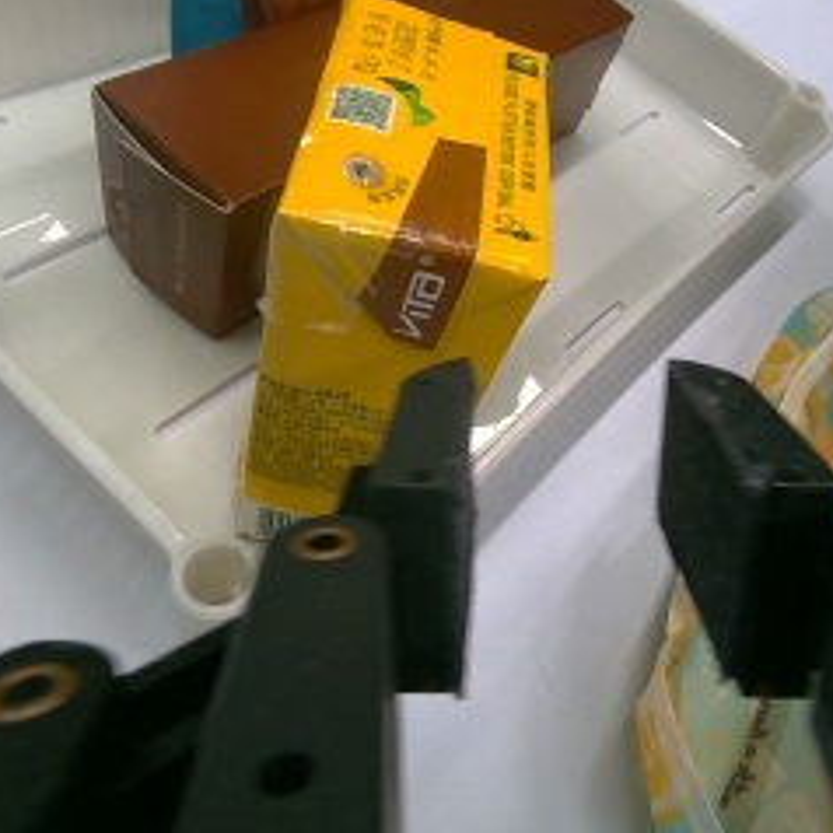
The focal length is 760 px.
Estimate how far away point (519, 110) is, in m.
0.132
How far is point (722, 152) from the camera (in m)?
0.347
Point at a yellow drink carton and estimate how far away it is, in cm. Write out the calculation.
Location: (407, 257)
Edges: (272, 252), (515, 331)
Size in pixels = sqrt((515 - 272)^2 + (331 - 252)^2) = 256 px
True size: about 3.8 cm
Distance = focal length * true size / size in pixels = 760 * 3.8 / 256 = 11.3 cm
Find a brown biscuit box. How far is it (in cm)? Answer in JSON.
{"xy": [201, 117], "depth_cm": 18.0}
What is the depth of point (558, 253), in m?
0.278
